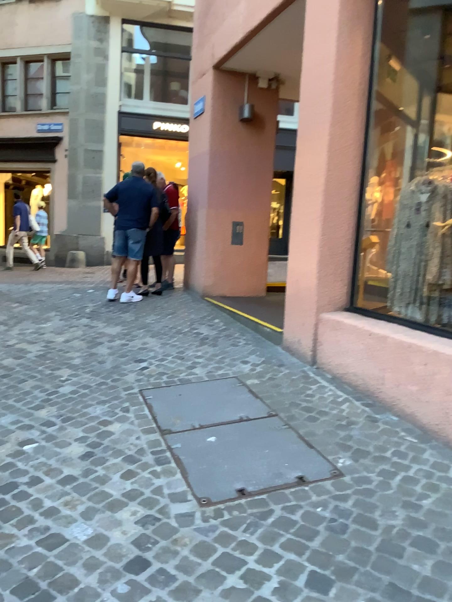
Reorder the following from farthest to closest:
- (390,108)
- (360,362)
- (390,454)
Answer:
1. (390,108)
2. (360,362)
3. (390,454)

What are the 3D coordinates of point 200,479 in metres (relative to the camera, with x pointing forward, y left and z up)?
(2.28, 0.11, -0.85)

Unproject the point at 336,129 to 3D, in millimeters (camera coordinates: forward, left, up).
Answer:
(3721, -832, 1232)

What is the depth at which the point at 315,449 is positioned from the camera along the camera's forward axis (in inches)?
100

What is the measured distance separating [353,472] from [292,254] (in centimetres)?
211

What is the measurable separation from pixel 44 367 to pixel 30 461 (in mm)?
1446

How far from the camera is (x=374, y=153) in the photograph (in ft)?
12.3

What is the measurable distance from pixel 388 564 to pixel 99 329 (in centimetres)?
359

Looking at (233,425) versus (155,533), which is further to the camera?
(233,425)

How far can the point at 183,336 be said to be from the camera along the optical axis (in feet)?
14.9

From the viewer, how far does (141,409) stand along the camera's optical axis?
3.05 m

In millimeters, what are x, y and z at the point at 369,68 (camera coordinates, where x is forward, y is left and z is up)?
(3604, -1043, 1635)

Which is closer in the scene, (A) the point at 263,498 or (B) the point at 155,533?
(B) the point at 155,533

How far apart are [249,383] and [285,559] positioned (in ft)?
5.68

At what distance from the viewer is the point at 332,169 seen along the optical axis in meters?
3.76

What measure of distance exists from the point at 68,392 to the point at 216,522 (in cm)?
169

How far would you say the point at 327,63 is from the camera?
3781 millimetres

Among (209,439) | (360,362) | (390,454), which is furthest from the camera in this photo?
(360,362)

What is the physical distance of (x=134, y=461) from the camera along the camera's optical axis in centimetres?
245

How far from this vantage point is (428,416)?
2.72 meters

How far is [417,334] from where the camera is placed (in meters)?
2.95

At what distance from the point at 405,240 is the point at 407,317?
0.58 metres
